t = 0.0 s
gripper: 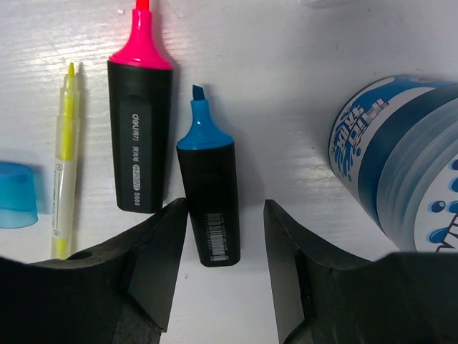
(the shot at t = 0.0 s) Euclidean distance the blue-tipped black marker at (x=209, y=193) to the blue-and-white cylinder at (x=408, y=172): 8.5 centimetres
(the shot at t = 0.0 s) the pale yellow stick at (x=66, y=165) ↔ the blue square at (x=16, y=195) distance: 3.0 centimetres
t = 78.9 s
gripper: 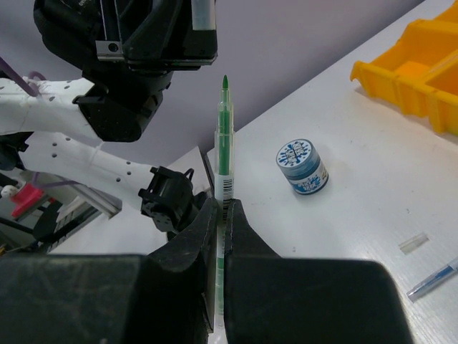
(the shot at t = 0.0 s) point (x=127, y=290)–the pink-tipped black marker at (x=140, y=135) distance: 7.5 centimetres
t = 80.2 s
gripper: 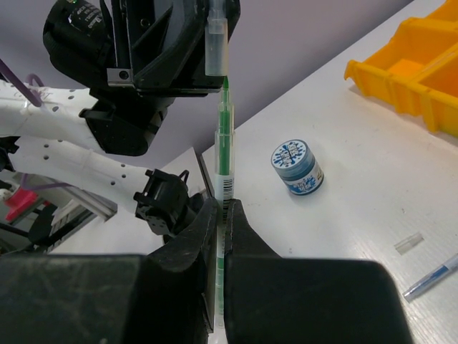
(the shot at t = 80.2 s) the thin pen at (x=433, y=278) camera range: 29.9 centimetres
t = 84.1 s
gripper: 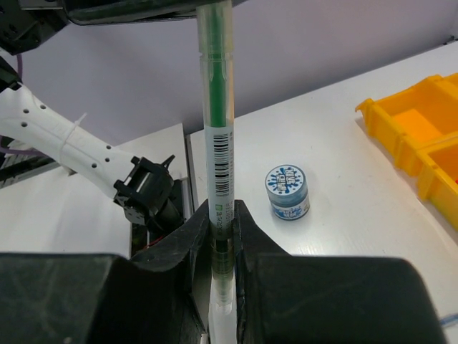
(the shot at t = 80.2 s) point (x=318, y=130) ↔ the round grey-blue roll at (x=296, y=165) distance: 16.1 centimetres
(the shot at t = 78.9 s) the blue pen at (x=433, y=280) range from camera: 29.9 centimetres
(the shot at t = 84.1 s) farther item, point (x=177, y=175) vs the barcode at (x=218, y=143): point (x=177, y=175)
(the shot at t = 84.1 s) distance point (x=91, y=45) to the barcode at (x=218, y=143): 59.3 centimetres
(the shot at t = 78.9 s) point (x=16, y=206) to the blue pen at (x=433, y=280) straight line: 152.8 centimetres
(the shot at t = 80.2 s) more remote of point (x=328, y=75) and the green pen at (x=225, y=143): point (x=328, y=75)
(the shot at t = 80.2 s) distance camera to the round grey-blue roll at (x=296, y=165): 42.4 centimetres
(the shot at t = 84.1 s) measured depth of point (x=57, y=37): 53.9 centimetres
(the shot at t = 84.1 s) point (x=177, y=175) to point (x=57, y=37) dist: 35.7 centimetres
